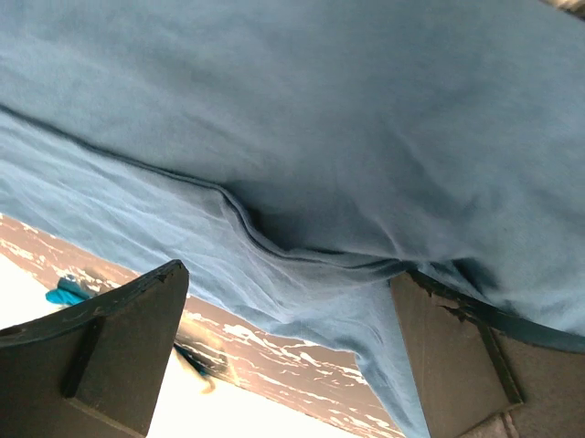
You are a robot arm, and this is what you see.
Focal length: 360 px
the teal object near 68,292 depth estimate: 49.8 centimeters.
